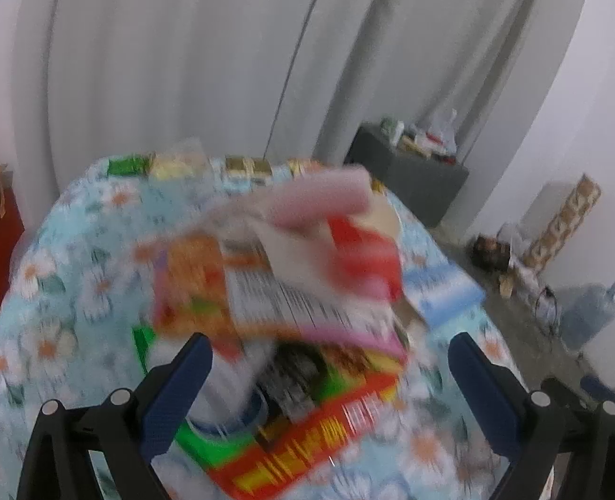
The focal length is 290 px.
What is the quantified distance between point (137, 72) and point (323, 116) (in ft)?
2.373

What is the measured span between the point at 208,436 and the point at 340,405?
9.8 cm

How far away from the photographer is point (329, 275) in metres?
0.215

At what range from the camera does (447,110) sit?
1.283 metres

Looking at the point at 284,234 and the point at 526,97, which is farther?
the point at 526,97

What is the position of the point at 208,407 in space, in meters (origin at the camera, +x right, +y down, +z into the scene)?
(-0.065, 0.100, 0.160)

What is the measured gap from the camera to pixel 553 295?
1228 millimetres

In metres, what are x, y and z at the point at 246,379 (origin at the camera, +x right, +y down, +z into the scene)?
(-0.040, 0.082, 0.172)

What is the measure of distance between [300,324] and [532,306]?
5.447 feet

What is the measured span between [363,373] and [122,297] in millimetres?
236

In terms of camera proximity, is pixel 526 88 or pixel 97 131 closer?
pixel 97 131

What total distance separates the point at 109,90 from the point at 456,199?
1771 mm

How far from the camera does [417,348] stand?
0.293 m

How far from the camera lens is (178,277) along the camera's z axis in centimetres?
20.0

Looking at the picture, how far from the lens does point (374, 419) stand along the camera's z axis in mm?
194

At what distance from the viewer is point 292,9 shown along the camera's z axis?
0.750m

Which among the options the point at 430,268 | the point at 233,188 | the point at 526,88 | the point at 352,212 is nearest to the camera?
the point at 352,212

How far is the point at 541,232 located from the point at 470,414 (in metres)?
1.838

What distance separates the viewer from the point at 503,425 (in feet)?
0.185

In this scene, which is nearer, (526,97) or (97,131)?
(97,131)

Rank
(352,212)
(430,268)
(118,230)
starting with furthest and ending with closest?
(430,268) → (118,230) → (352,212)

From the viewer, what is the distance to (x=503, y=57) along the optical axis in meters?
1.080

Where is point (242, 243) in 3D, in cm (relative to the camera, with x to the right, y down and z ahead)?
(-5.4, -0.5, 24.1)
